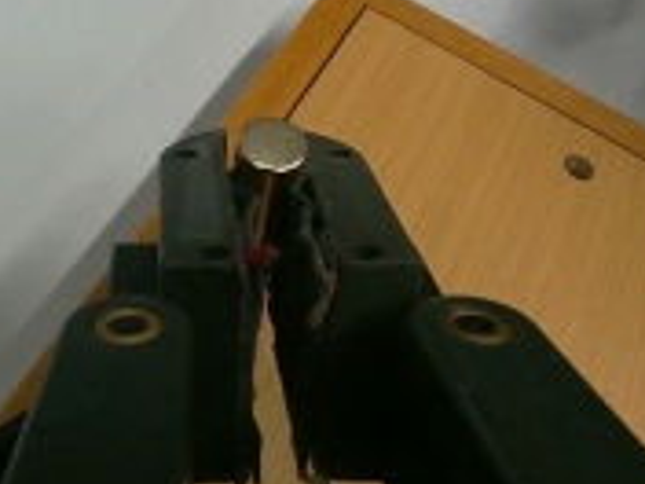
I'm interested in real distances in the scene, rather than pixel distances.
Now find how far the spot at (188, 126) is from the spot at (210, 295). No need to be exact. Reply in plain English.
I'd say 94 mm.
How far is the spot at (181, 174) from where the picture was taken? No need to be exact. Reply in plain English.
I'd estimate 86 mm.
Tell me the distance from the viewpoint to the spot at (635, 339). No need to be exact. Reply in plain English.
It's about 145 mm away.
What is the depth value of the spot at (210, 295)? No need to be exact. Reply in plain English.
Close to 70 mm.
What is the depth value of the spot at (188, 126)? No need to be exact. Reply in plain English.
Depth: 159 mm.
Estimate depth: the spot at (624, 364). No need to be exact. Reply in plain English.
Roughly 141 mm from the viewpoint.
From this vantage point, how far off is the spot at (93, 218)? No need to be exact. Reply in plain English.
It's 141 mm away.
